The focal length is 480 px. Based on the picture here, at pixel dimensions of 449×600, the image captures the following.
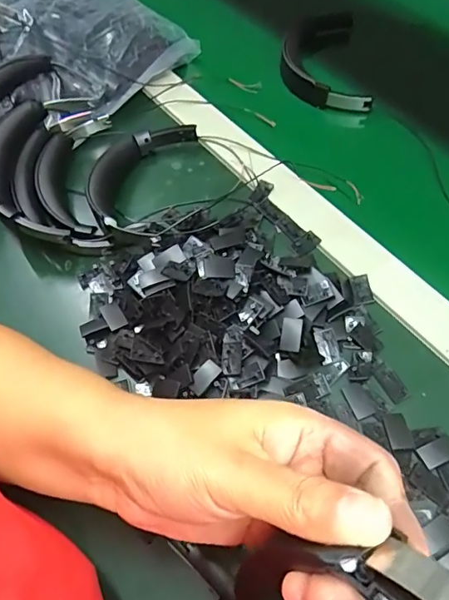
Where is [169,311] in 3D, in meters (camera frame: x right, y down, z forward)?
(-0.044, 0.009, 0.377)

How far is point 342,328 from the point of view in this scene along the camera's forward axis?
374 mm

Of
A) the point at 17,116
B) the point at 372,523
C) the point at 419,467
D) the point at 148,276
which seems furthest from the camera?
the point at 17,116

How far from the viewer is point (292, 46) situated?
53.5 centimetres

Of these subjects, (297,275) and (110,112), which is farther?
(110,112)

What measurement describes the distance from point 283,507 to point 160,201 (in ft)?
1.163

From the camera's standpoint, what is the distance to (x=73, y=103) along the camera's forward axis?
463mm

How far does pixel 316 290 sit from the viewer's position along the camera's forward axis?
380 mm

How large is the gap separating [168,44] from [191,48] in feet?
0.098

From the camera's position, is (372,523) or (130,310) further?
(130,310)

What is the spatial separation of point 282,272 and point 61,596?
0.261 meters

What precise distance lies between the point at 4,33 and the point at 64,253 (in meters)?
0.220

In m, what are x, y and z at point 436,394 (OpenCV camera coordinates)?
(0.156, 0.069, 0.352)

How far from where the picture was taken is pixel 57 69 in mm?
456

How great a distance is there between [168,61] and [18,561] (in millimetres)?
497

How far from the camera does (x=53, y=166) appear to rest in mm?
456

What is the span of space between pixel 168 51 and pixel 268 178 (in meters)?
0.207

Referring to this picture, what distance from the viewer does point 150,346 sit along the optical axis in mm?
368

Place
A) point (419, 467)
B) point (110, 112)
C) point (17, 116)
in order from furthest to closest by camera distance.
1. point (110, 112)
2. point (17, 116)
3. point (419, 467)

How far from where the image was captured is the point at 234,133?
1.571ft

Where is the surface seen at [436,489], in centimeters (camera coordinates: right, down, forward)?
(14.0, 12.5, 31.7)

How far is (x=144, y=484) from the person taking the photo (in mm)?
188

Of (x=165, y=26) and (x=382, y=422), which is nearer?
(x=382, y=422)
